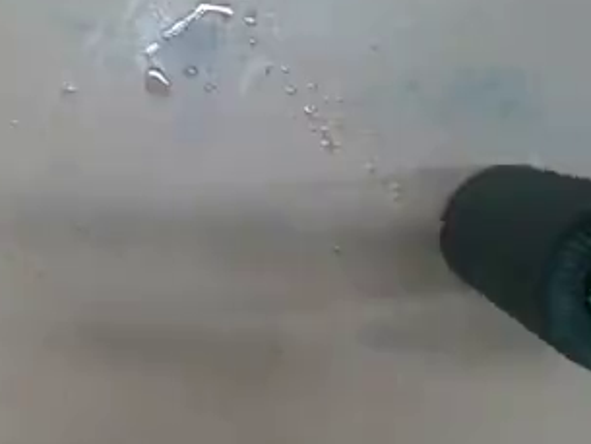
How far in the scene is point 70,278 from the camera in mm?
556

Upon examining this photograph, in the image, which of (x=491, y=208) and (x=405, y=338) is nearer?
(x=491, y=208)

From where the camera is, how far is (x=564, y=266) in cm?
39.4

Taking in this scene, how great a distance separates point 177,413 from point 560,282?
0.32m

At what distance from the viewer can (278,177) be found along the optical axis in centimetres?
56.2

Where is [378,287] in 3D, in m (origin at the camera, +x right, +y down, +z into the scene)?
(0.061, 0.051, 0.584)

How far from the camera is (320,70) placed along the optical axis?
21.84 inches

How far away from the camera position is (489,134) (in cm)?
57.6

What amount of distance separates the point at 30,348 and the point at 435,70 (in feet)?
1.21

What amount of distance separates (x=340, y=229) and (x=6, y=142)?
0.26 meters

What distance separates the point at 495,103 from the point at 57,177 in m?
0.32

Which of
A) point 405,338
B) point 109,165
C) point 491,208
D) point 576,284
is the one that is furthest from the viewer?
point 405,338

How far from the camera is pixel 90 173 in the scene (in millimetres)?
545

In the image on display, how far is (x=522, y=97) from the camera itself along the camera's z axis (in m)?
0.57

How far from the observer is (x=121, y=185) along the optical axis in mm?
549

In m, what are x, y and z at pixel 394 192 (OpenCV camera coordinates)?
(0.071, -0.021, 0.574)

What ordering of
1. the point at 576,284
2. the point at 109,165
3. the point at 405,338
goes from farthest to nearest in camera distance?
the point at 405,338 → the point at 109,165 → the point at 576,284

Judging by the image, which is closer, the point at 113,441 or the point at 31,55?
the point at 31,55

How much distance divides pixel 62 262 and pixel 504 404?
36.2 centimetres

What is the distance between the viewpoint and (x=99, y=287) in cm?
55.9

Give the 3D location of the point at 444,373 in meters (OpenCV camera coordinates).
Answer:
(0.114, 0.118, 0.601)

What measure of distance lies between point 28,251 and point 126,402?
14.3 cm
